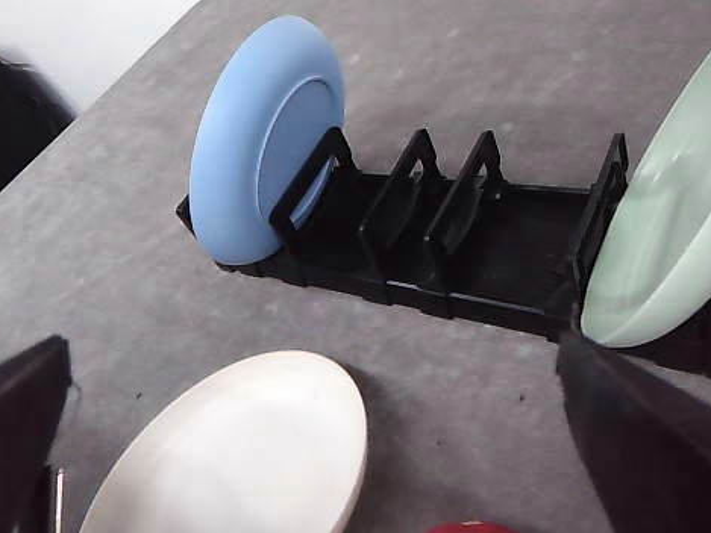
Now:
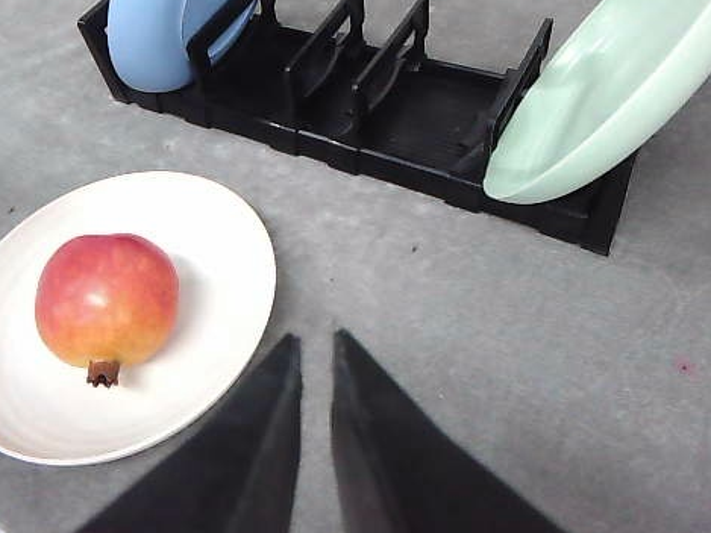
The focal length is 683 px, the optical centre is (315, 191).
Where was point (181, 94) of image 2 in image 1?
[273, 260]
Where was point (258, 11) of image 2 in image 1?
[337, 164]
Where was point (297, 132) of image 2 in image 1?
[386, 283]
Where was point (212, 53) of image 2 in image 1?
[295, 218]
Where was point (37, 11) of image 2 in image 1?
[152, 193]
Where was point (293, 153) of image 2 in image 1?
[386, 303]
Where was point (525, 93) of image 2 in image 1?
[615, 207]
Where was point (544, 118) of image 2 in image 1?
[640, 233]
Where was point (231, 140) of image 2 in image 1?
[327, 296]
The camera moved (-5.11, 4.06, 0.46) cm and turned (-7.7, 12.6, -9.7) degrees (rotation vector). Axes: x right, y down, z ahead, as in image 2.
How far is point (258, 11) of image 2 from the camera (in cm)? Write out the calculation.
Match in image 1: (337, 164)
Lens distortion: small
Corrected for the turn = (337, 164) rotated by (7.7, -12.6, 9.7) degrees = (197, 61)
Parallax in x = 197 − 258 = -61 px
Pixels from centre = 197 − 315 = -118 px
Depth = (focal length × move right − pixels from centre × move ahead) ÷ parallax = (683 × (-5.11) − (-118) × 0.46) ÷ (-61) = (-3490.13 − (-54.28)) ÷ (-61) = -3435.85 ÷ (-61) = 56.3 cm
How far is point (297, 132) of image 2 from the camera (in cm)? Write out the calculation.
Match in image 1: (386, 283)
Lens distortion: small
Corrected for the turn = (386, 283) rotated by (7.7, -12.6, 9.7) degrees = (227, 189)
Parallax in x = 227 − 297 = -70 px
Pixels from centre = 227 − 315 = -88 px
Depth = (focal length × move right − pixels from centre × move ahead) ÷ parallax = (683 × (-5.11) − (-88) × 0.46) ÷ (-70) = (-3490.13 − (-40.48)) ÷ (-70) = -3449.65 ÷ (-70) = 49.3 cm
